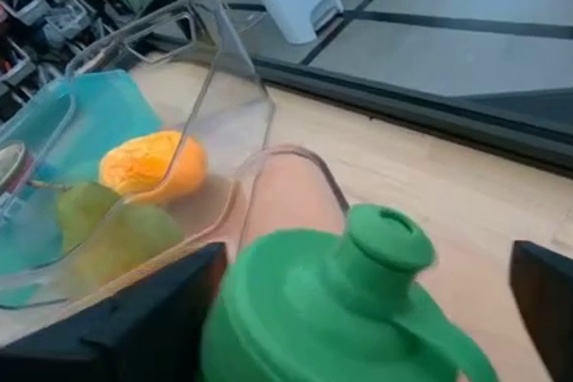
- Which do the jaws come closer to, the orange fruit or the green bottle?
- the green bottle
